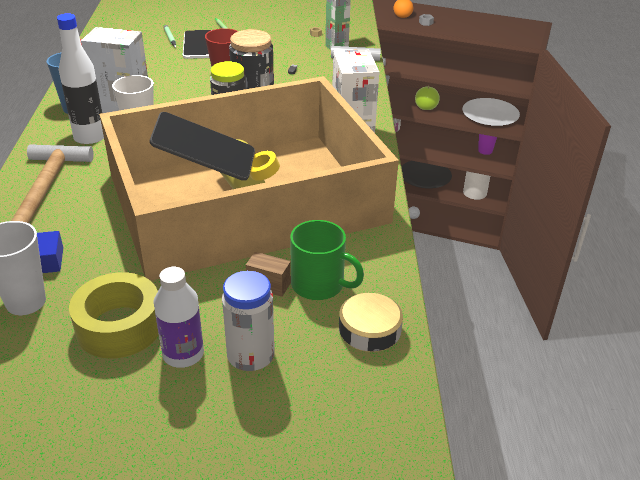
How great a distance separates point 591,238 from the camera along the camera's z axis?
8.890 ft

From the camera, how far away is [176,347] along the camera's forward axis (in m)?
0.94

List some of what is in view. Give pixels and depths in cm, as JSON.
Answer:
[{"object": "bottle", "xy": [178, 319], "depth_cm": 90.6}, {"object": "hammer", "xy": [48, 173], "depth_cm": 126.0}]

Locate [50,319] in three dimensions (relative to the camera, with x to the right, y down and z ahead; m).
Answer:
(-0.370, 0.109, 1.023)

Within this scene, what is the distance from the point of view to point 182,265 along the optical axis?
1.09 metres

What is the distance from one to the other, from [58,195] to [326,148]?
478 millimetres

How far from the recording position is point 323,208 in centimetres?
113.3

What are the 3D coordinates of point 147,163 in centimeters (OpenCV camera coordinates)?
(-30.1, -13.4, 130.1)

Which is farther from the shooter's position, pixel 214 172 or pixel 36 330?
pixel 214 172

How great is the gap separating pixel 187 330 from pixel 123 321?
0.308 feet

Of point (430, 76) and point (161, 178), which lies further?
point (430, 76)

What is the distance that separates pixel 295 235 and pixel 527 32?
1.52m

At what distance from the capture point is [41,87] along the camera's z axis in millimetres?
3546

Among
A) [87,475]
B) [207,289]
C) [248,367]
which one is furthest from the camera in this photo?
[207,289]

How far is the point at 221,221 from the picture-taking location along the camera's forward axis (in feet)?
3.52

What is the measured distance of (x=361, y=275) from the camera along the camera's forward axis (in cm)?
102.8

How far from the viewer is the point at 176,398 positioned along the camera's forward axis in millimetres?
920

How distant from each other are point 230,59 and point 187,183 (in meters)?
0.34
